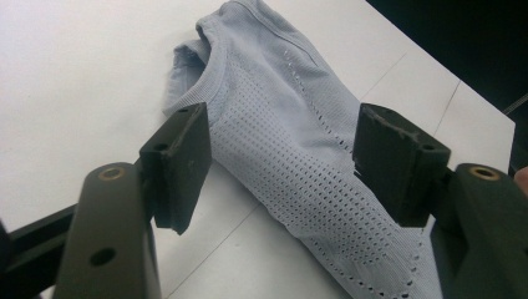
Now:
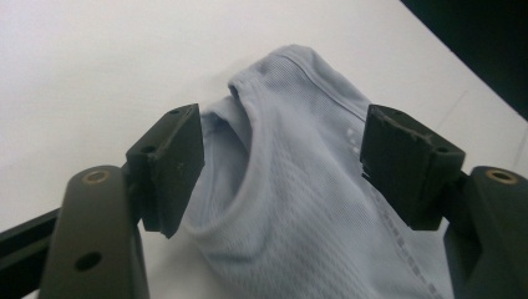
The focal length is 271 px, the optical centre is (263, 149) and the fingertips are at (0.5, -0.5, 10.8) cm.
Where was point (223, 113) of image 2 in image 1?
[193, 47]
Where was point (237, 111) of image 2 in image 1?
[203, 46]
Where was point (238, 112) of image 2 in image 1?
[204, 46]
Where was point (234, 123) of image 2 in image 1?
[201, 54]
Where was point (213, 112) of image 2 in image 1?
[185, 46]
